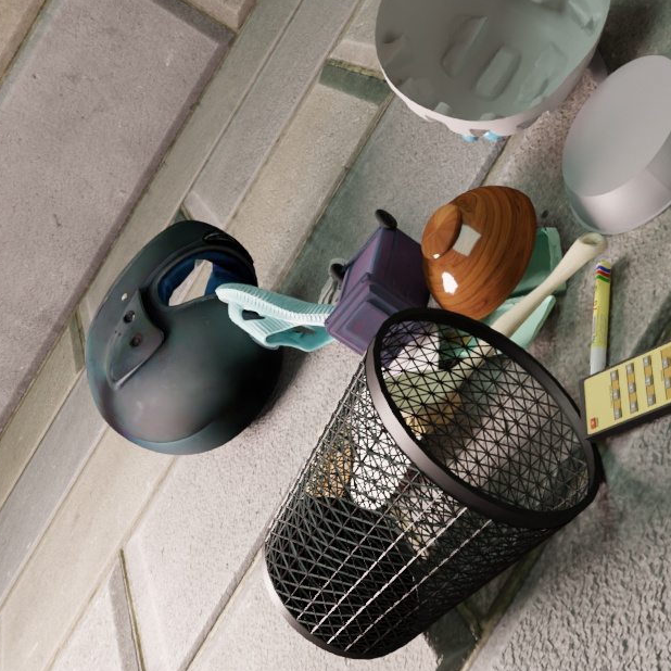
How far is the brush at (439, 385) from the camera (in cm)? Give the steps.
Opposite edges: (595, 233), (414, 433)
Physical size across the line of sight ~ 25.2 cm
Size in the image = sqrt((595 - 414)**2 + (433 - 233)**2) = 270 px
Focal length ~ 1000 px
Distance = focal length * physical size / size in the image = 1000 * 25.2 / 270 = 93.3 cm
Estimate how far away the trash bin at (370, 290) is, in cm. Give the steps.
Opposite edges: (416, 241), (336, 340)
Physical size across the line of sight ~ 13.8 cm
Size in the image = sqrt((416 - 336)**2 + (340 - 241)**2) = 127 px
Distance = focal length * physical size / size in the image = 1000 * 13.8 / 127 = 108.7 cm
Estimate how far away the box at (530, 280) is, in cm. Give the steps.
Opposite edges: (550, 226), (489, 325)
Physical size across the line of sight ~ 12.0 cm
Size in the image = sqrt((550 - 489)**2 + (325 - 226)**2) = 116 px
Distance = focal length * physical size / size in the image = 1000 * 12.0 / 116 = 103.4 cm
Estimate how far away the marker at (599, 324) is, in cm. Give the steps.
Opposite edges: (604, 261), (598, 372)
Physical size across the line of sight ~ 10.0 cm
Size in the image = sqrt((604 - 598)**2 + (372 - 261)**2) = 111 px
Distance = focal length * physical size / size in the image = 1000 * 10.0 / 111 = 90.1 cm
